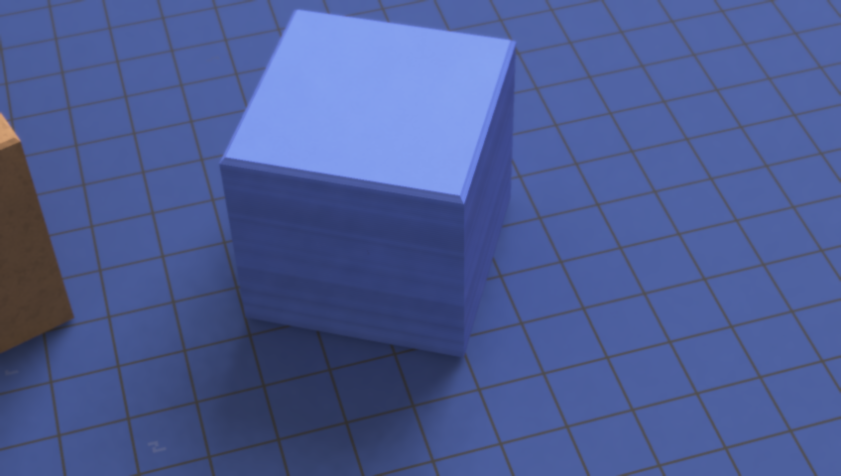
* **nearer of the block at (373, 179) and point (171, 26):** the block at (373, 179)
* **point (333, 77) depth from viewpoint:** 30.1 cm
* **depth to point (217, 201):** 34.6 cm
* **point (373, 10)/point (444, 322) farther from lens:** point (373, 10)
